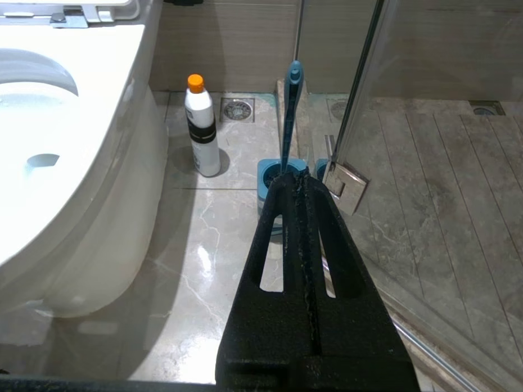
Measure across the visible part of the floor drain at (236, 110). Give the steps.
Physical size ≈ 9.2 cm
Opposite edges: (221, 110), (252, 110)
Size in pixels = 252 − 221 = 31 px
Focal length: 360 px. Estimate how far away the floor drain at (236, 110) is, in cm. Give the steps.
Distance = focal length × physical size ÷ size in pixels = 360 × 9.2 ÷ 31 = 106.8 cm
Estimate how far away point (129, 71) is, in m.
0.54
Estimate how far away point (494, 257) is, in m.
0.47
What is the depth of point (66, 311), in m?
0.72
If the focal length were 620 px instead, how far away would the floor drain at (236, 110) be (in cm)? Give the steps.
Distance = focal length × physical size ÷ size in pixels = 620 × 9.2 ÷ 31 = 184.0 cm
